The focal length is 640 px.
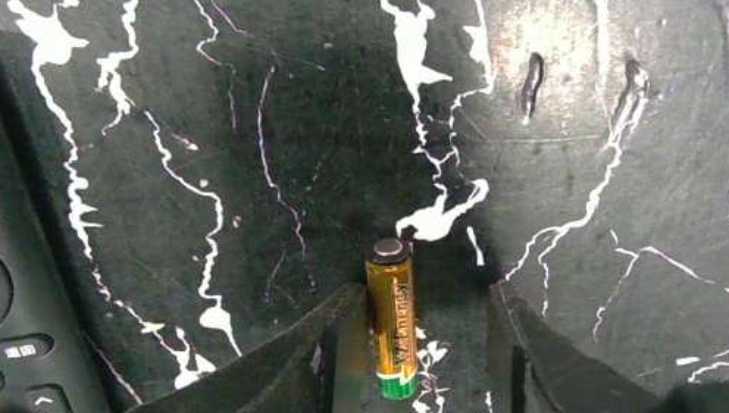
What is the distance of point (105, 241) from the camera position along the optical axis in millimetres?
145

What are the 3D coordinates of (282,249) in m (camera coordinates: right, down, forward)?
(-0.018, 0.010, 0.146)

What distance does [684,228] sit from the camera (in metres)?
0.143

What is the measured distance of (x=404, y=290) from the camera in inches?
5.77

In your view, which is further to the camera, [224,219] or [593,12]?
[224,219]

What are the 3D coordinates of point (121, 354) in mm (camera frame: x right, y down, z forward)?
(-58, 36, 162)

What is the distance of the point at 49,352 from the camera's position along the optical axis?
0.475 ft

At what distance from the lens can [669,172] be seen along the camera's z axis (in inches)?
5.33

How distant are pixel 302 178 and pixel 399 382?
0.194ft

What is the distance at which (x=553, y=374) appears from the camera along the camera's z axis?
85 millimetres

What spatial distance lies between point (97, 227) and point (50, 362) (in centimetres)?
3.1

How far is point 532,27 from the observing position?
120 millimetres

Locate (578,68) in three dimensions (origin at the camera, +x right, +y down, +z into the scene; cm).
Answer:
(4.3, -2.8, 12.3)

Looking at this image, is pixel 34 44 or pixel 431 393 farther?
pixel 431 393

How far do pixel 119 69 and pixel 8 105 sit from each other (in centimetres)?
2.3

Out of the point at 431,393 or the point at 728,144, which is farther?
the point at 431,393

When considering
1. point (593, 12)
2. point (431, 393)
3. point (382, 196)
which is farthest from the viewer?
point (431, 393)

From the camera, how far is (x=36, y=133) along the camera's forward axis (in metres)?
0.133

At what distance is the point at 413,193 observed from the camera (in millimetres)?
139

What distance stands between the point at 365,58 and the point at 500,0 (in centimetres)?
2.8

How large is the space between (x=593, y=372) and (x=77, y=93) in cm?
10.5

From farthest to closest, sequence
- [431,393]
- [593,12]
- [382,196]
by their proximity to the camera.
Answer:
[431,393]
[382,196]
[593,12]

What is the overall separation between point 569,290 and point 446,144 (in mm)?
52
